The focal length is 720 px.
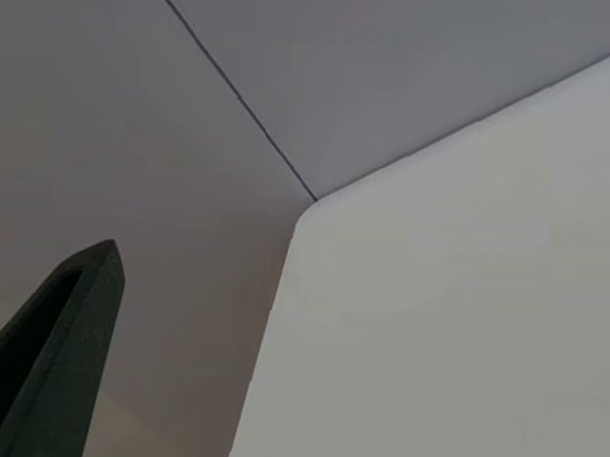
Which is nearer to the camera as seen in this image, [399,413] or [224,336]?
[399,413]

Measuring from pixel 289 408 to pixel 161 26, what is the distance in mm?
356

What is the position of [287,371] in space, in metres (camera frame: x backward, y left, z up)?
(-0.514, 0.012, -0.104)

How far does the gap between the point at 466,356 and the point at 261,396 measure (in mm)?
164

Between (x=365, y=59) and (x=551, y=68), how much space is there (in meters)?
0.16

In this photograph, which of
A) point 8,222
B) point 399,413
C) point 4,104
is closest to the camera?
point 399,413

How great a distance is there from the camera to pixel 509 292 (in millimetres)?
434

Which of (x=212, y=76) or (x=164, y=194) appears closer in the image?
(x=212, y=76)

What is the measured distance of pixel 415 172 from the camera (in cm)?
63.7

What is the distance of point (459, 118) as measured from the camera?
2.116 feet

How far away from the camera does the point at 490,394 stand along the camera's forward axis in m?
0.38

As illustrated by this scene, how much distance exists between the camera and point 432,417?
0.39 meters

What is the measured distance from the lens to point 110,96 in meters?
0.69

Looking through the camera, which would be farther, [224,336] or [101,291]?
[224,336]

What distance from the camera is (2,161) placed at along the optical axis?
74.9cm

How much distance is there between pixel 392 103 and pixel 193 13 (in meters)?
0.19

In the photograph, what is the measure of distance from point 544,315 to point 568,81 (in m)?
0.28

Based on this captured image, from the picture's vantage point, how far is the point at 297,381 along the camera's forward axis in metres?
0.50

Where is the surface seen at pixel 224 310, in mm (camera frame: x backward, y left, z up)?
(-823, 92, -96)

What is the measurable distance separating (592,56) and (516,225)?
202 millimetres

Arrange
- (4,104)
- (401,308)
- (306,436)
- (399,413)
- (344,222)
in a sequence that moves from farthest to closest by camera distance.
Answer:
1. (4,104)
2. (344,222)
3. (401,308)
4. (306,436)
5. (399,413)

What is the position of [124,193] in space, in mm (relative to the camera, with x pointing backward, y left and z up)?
(-750, 183, 34)

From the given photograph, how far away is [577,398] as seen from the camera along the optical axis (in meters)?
0.34
